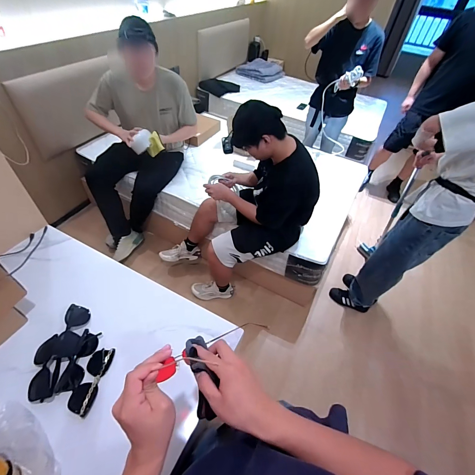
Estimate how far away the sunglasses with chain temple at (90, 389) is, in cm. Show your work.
Endpoints: (111, 348), (78, 415)
Actual span ~ 17.7 cm
Apparent span = sqrt((111 - 78)**2 + (415 - 348)**2) = 75 px
Focal length ~ 260 px
Depth = focal length * actual span / apparent span = 260 * 17.7 / 75 = 61.4 cm
